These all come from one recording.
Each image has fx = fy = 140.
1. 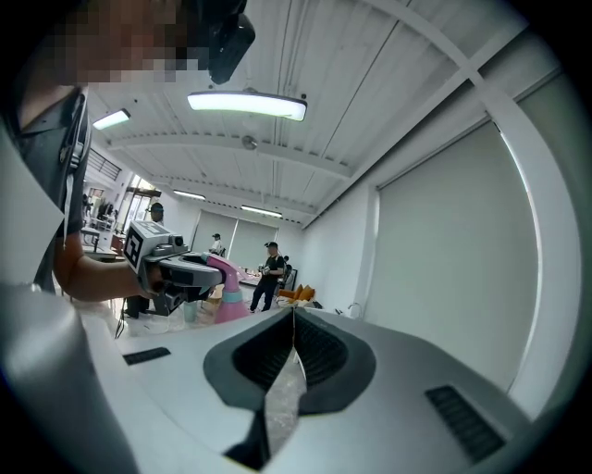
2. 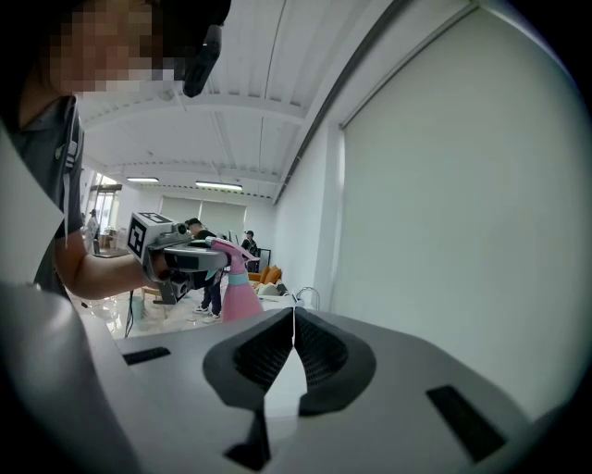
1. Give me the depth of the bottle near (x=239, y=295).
Around 0.7 ft.
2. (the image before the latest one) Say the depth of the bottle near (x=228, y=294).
Looks like 0.7 ft.
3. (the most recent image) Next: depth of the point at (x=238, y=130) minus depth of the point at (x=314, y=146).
That's about 0.7 ft.
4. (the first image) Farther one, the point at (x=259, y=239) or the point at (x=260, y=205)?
the point at (x=259, y=239)
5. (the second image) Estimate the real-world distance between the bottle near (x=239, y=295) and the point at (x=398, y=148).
3.0 ft or so.
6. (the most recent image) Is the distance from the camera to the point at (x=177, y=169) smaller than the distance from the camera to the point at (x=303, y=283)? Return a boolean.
false
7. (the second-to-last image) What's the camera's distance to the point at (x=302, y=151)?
I'd say 5.8 ft.
